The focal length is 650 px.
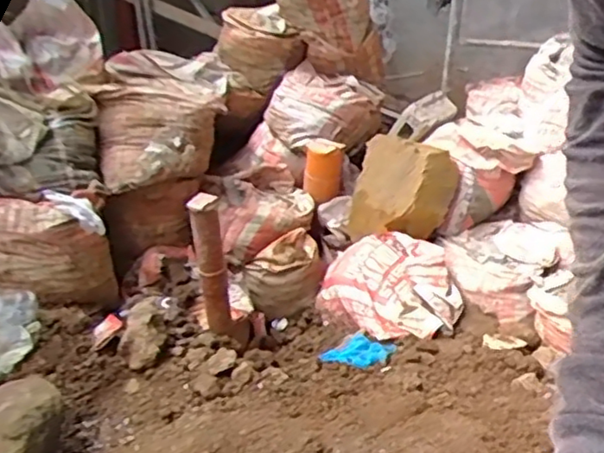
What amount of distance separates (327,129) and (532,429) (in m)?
1.145

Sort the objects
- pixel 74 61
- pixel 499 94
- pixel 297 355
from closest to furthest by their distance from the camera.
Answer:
1. pixel 297 355
2. pixel 74 61
3. pixel 499 94

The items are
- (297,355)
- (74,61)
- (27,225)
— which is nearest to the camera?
(27,225)

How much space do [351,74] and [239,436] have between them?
4.697 feet

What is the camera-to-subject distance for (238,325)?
1.590 m

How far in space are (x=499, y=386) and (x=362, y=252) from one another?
540 millimetres

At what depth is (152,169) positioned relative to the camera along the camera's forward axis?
1703 millimetres

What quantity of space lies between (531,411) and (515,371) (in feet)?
0.628

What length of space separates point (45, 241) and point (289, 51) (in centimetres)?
119.7

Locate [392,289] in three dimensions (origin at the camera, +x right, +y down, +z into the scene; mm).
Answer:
(241, 167, 1735)

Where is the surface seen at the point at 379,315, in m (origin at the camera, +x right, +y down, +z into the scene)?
(0.201, 0.229, 1.688)

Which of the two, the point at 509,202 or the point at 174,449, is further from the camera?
the point at 509,202

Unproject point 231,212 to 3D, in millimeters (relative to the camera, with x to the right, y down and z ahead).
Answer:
(-195, -39, 1804)

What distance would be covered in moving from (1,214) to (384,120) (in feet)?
4.539

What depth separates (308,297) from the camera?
181.6 centimetres

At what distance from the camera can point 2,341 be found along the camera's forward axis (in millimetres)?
1387

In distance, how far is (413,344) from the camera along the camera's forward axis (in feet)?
5.253

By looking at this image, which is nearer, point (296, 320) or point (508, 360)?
point (508, 360)

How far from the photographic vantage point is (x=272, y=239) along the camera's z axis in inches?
71.05

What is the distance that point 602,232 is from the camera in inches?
13.12

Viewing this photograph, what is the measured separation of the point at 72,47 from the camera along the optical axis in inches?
80.05

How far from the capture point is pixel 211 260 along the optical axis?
140.5 cm

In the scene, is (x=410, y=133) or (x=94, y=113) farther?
(x=410, y=133)
